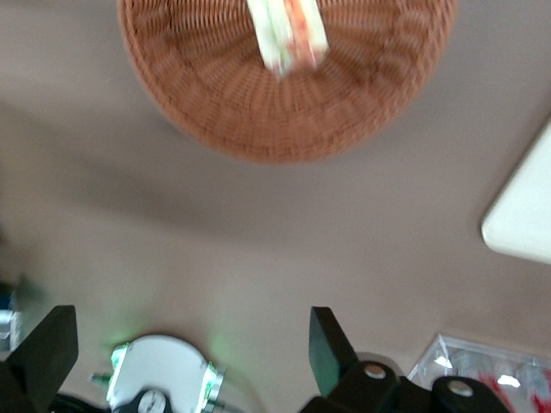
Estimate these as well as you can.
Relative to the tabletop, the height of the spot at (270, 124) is 0.02 m.
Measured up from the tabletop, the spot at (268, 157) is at 0.05 m.
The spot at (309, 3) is 0.11 m above the tabletop.
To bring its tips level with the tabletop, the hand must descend 0.32 m.
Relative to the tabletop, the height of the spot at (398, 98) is 0.05 m.
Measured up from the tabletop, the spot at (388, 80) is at 0.03 m.
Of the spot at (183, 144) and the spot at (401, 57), the spot at (183, 144) is lower.
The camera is 0.43 m above the tabletop.
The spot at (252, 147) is 0.05 m above the tabletop.
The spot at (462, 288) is 0.00 m above the tabletop.
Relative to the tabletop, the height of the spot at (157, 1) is 0.02 m.
